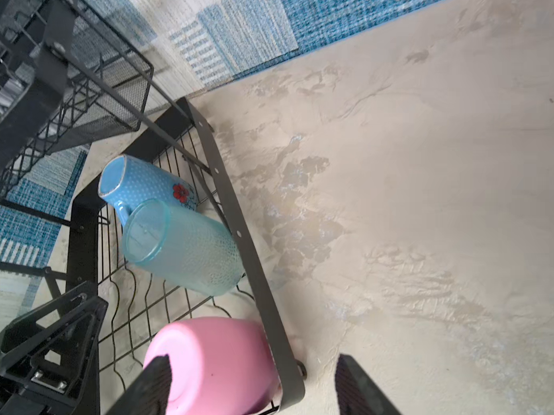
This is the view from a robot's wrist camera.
- Is it false that the blue mug is closer to the camera than the opaque pink cup?
- Yes
- Suppose we store range-from-camera for the blue mug and the opaque pink cup. Which gets the maximum of the two ranges, the opaque pink cup or the blue mug?
- The blue mug
- Counting pixel columns from the left edge, does the blue mug sit in a lower-numbered column than the opaque pink cup?
- Yes
- To carry the opaque pink cup over to the blue mug, should the arm head toward the left side of the frame?
- Yes
